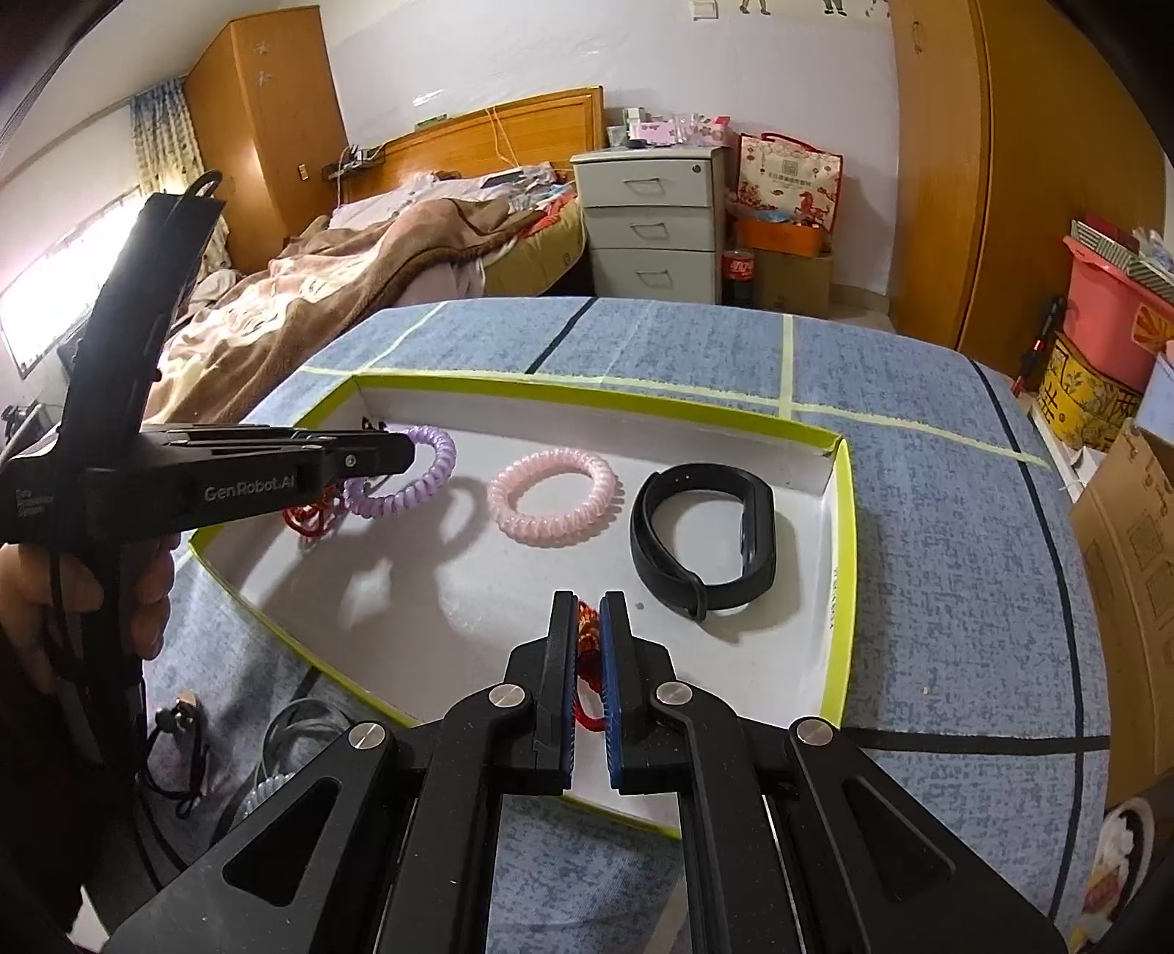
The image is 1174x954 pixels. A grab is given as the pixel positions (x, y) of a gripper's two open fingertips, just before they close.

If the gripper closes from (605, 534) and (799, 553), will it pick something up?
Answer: Yes

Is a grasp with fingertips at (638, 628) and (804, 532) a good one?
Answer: No

